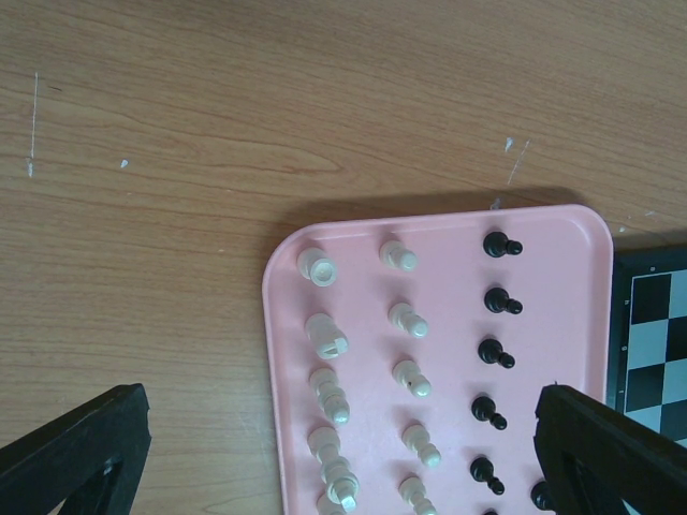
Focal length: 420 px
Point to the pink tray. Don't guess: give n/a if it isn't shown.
(x=354, y=230)
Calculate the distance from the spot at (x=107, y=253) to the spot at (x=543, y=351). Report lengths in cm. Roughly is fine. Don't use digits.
Twenty-seven centimetres
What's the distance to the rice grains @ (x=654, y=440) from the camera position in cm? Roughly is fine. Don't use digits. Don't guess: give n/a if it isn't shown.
n/a
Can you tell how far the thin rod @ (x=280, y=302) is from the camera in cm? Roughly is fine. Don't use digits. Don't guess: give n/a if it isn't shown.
n/a
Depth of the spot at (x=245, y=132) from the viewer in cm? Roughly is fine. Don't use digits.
Twenty-one centimetres
